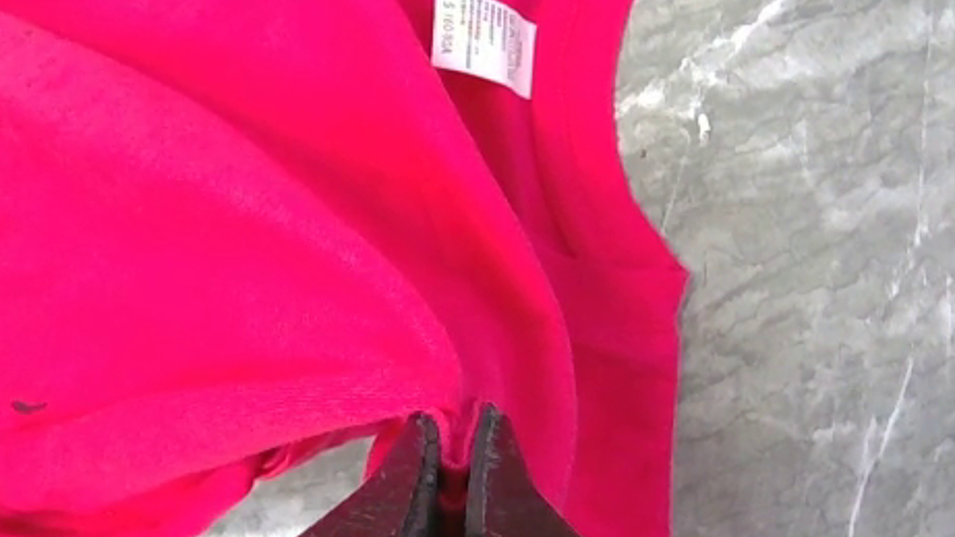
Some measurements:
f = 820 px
Input: With the label as the goal, is the required motion of the cloth near <164, 212> to the left or to the right in the image?
Output: Right.
Input: Quick one: the label narrower than 8 centimeters? Reply YES or NO.
Output: YES.
Input: To head to the label, should the cloth near <164, 212> move down or up in the image?
Output: Up.
